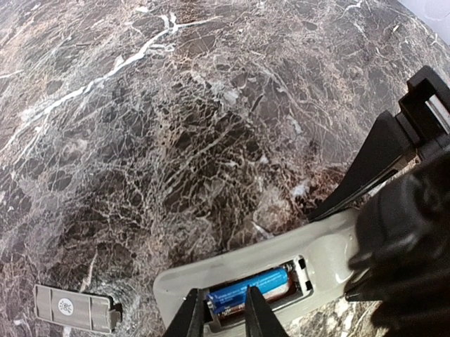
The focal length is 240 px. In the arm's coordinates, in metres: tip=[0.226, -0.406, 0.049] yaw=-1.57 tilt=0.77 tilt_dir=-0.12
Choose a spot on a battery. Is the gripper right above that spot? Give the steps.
Battery: pixel (227, 300)
Going straight down, the gripper lands at: (222, 294)
Offset right in the picture: about 0.003 m
Offset up in the picture: about -0.003 m
Picture right, in the arm's axes = (cos(yaw), sin(yaw)) = (cos(-1.57), sin(-1.57)) = (0.001, -1.000)
Picture up, in the arm's axes = (-sin(yaw), cos(yaw)) = (1.000, 0.001)
Move = offset right * picture right + offset up * picture up = 0.003 * (0.001, -1.000) + (-0.003) * (1.000, 0.001) = (-0.003, -0.003) m
Goal = tip + move = (0.226, -0.406) + (-0.003, -0.003) = (0.223, -0.409) m
Distance to move = sqrt((-0.003)^2 + (-0.003)^2) = 0.004 m
Lined up (within 0.02 m)? 0.004 < 0.02, so yes
